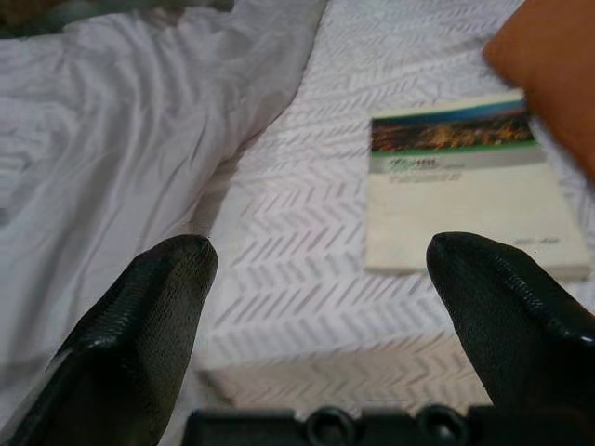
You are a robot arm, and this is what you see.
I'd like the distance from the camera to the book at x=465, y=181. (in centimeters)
42.2
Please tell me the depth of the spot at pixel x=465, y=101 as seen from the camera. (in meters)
0.518
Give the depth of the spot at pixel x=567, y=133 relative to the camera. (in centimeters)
40.5
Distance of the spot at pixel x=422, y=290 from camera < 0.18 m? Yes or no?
no
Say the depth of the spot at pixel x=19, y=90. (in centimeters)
83.2
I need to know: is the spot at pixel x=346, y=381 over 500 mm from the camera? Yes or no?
no
